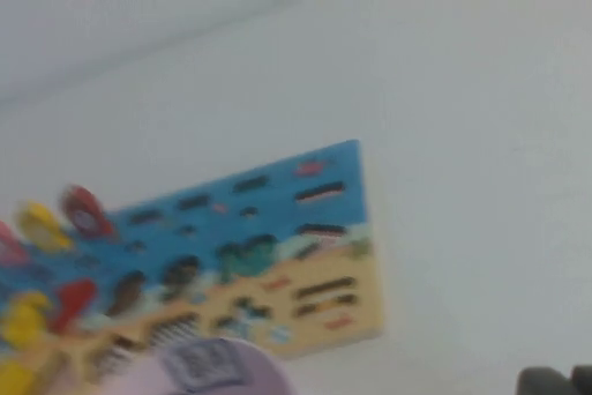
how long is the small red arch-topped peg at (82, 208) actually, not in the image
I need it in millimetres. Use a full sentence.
Along its longest axis, the small red arch-topped peg at (82, 208) measures 41 millimeters.
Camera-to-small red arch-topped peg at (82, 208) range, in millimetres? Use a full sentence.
The small red arch-topped peg at (82, 208) is at a depth of 485 millimeters.
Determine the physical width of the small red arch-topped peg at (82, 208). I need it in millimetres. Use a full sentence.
The small red arch-topped peg at (82, 208) measures 25 millimeters across.
